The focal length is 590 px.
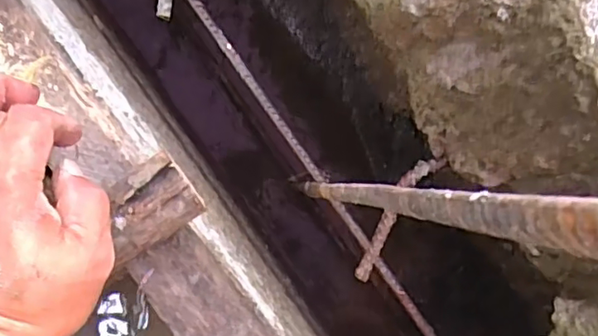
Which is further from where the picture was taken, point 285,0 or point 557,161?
point 285,0

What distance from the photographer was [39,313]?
0.923 ft

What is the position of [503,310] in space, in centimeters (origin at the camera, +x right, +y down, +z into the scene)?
(29.1, 20.3, 83.8)

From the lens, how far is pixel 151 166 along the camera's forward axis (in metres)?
0.329

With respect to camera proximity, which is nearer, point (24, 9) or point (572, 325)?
point (24, 9)

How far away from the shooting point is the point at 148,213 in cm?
33.7

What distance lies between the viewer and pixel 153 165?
1.081 feet

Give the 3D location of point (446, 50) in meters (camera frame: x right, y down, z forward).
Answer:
(0.100, -0.080, 0.399)

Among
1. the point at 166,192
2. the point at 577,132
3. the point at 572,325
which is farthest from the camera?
the point at 572,325

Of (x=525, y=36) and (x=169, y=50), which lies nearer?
(x=525, y=36)

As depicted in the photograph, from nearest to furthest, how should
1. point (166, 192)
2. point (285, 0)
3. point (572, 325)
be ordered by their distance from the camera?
point (166, 192) → point (572, 325) → point (285, 0)

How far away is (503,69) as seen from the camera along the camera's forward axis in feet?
1.249

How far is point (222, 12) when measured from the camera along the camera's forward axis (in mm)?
802

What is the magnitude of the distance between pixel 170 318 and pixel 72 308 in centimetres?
8.9

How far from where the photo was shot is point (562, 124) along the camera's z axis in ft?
1.234

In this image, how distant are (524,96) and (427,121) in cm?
9.8

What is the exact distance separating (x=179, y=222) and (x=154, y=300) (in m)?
0.066

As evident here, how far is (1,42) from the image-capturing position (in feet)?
1.180

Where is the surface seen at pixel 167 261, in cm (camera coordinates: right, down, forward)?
(-8.3, 5.9, 37.2)

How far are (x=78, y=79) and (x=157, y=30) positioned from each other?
441 mm

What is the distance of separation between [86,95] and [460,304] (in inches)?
25.70

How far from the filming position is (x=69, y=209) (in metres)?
0.303

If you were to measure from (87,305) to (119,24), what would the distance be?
1.819 ft
